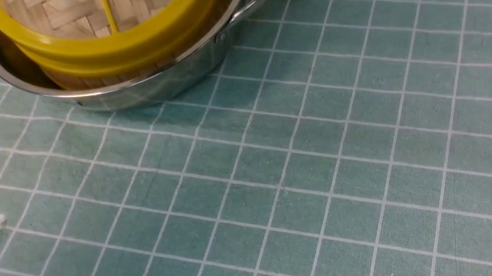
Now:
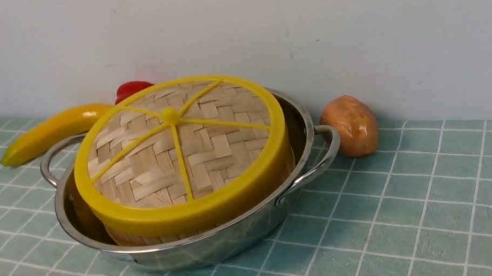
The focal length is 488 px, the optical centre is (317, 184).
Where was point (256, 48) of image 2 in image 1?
out of view
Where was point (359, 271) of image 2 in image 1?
[304, 105]
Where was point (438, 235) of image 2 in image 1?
[378, 63]
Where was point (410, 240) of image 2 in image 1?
[352, 70]
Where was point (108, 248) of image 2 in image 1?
[48, 93]
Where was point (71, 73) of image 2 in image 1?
out of view
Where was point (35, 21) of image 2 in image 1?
out of view
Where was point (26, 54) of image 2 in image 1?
out of view
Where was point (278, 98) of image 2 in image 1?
out of view
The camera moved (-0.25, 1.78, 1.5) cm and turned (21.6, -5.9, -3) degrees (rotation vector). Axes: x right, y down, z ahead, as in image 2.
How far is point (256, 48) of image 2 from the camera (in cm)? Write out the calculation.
Same point in image 1: out of view, so can't triangulate
Depth ≈ 51.9 cm
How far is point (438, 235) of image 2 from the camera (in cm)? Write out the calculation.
Same point in image 1: (378, 63)
Lens distortion: small
With the camera's turn undone = (378, 63) rotated by (-21.6, 5.9, 3) degrees = (430, 254)
Parallax in y = 254 - 235 = 19 px
Pixels from centre = 254 - 184 = 70 px
Depth = (focal length * move down - pixels from centre * move ahead) / parallax = (488 * 1.78 - 70 * 1.5) / 19 = (868.64 - 105) / 19 = 763.64 / 19 = 40.2 cm
